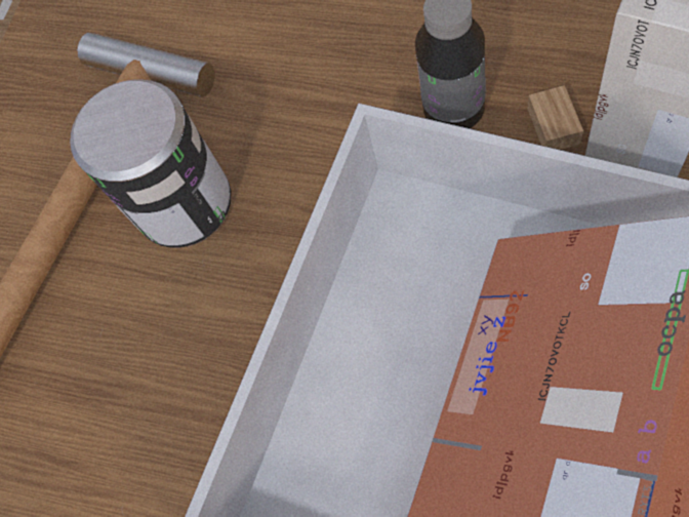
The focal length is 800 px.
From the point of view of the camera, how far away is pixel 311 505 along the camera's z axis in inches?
19.52

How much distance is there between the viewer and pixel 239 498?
1.604ft

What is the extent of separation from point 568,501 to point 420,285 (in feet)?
0.68

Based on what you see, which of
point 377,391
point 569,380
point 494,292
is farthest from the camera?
point 377,391

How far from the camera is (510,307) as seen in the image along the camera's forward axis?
0.46m

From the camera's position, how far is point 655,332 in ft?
1.22

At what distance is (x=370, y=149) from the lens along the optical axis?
1.806 feet

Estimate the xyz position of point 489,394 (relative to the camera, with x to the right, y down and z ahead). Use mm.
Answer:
(80, 75, 438)

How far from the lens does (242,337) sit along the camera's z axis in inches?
21.68

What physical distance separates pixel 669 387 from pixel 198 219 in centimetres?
33.1

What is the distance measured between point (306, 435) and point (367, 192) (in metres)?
0.18

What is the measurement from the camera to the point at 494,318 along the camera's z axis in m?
0.46

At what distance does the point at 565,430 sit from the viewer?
38.6cm

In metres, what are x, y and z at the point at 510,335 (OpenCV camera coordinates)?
(0.094, 0.044, 0.447)

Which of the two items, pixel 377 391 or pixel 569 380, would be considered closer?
pixel 569 380

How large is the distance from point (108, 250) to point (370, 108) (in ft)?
0.74

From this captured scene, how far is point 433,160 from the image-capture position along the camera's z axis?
54.0cm

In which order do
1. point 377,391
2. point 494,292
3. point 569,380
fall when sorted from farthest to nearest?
point 377,391 > point 494,292 > point 569,380

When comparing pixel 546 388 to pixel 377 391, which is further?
pixel 377 391

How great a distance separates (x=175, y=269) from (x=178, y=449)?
0.13 meters

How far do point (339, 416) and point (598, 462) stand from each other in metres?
0.19

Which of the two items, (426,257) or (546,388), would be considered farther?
(426,257)

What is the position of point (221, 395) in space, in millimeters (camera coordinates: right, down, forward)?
(-82, 92, 537)
